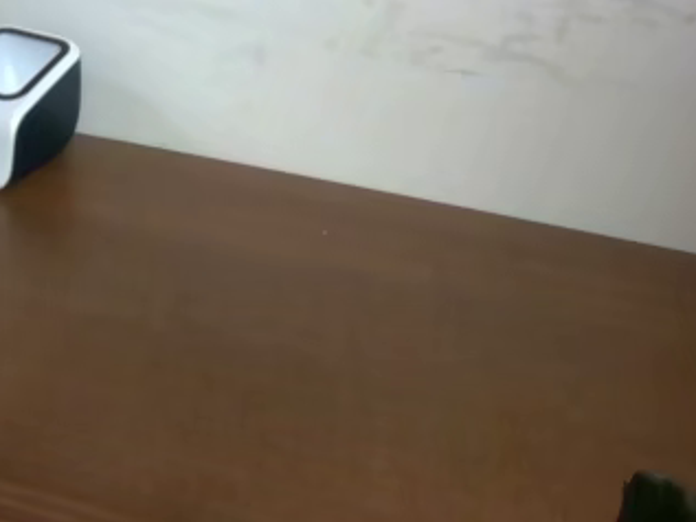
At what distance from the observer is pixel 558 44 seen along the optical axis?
580 mm

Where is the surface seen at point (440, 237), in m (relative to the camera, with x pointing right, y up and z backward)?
(0.070, 0.018, -0.582)

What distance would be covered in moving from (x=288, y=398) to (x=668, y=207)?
16.52 inches

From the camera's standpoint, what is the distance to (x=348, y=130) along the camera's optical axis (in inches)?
24.24

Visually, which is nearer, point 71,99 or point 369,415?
point 369,415

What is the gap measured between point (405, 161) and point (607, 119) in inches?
6.41

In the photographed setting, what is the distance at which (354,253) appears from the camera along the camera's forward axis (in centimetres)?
53.0

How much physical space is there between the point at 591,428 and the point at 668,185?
0.981 feet

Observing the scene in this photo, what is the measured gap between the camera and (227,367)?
1.263 ft

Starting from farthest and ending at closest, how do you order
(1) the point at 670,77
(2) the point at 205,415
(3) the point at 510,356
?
(1) the point at 670,77, (3) the point at 510,356, (2) the point at 205,415

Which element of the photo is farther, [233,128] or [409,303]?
[233,128]

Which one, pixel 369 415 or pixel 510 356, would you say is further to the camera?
pixel 510 356

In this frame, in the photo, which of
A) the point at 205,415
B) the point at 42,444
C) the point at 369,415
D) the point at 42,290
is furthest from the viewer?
the point at 42,290

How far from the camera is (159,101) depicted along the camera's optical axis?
60.5 centimetres

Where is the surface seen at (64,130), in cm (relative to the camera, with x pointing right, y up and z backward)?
(-22.9, 10.6, -54.7)

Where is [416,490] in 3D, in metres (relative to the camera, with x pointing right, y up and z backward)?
(0.030, -0.107, -0.342)

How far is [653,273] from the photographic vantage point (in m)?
0.609

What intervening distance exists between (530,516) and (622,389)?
0.141m

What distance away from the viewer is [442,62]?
587 mm

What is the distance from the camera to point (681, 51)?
1.907 ft

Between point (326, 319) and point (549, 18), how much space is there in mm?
304

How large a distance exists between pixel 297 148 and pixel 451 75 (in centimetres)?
14.1

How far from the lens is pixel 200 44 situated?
581 millimetres
